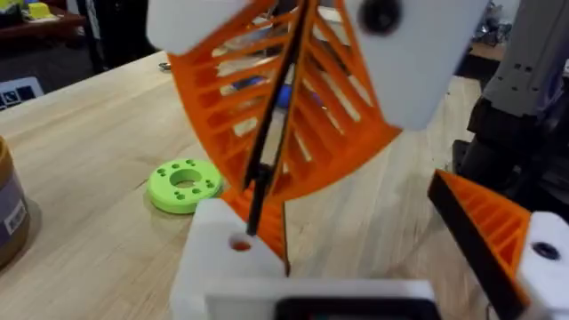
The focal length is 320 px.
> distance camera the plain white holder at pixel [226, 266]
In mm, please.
121
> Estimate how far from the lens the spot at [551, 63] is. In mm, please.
345
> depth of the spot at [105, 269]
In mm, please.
313
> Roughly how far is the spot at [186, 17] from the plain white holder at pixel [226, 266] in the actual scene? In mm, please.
90
